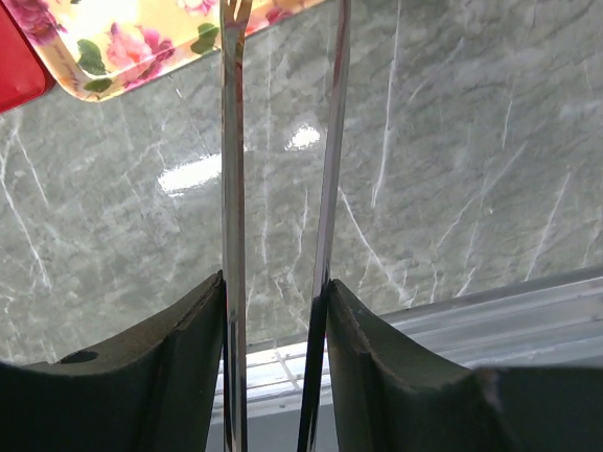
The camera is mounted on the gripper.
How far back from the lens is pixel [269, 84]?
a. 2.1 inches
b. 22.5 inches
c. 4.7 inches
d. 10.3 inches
d. 10.3 inches
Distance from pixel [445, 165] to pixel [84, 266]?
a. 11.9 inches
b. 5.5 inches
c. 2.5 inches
a. 11.9 inches
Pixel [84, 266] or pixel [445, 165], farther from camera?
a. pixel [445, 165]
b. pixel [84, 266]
b. pixel [84, 266]
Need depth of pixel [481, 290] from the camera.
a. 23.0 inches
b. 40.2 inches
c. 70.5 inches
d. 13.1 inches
d. 13.1 inches
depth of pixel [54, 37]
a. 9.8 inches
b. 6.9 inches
a. 9.8 inches
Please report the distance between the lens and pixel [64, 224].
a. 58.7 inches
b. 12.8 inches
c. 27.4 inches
b. 12.8 inches
